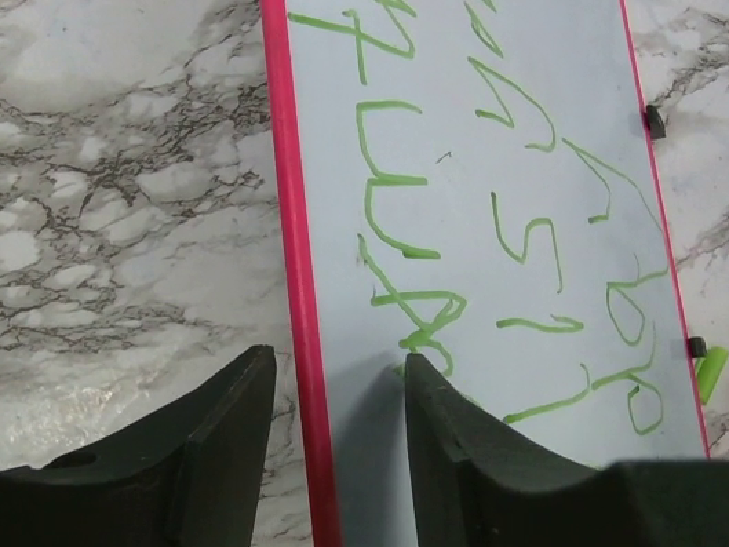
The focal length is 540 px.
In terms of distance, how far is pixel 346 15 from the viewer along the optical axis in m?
0.17

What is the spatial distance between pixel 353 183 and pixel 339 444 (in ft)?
0.24

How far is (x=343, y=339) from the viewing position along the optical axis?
0.14 metres

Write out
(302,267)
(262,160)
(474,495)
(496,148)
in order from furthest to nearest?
1. (262,160)
2. (496,148)
3. (302,267)
4. (474,495)

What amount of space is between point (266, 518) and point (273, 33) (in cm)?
23.9

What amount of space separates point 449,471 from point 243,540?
0.191ft

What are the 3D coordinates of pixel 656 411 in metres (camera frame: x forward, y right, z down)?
(0.282, 0.154, 0.073)

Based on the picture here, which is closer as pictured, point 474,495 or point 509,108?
point 474,495

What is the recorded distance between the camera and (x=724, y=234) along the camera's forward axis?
39.5 centimetres

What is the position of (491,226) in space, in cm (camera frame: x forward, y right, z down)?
(20.3, 4.7, -1.7)

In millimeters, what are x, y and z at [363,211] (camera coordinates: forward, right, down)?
(156, 0, -18)

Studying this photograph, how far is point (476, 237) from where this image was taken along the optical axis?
0.637 ft

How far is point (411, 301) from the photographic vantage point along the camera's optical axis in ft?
0.54

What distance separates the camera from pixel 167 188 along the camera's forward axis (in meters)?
0.30

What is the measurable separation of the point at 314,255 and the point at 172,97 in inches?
8.86

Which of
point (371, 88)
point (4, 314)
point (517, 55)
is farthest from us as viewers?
point (4, 314)

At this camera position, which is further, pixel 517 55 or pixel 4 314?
pixel 4 314

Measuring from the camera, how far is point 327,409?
131 millimetres

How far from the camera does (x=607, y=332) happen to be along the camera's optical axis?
0.843ft

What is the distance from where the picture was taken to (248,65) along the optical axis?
33.2cm

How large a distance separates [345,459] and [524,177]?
148 mm

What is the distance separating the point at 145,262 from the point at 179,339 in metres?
0.05

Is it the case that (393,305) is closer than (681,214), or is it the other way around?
(393,305)
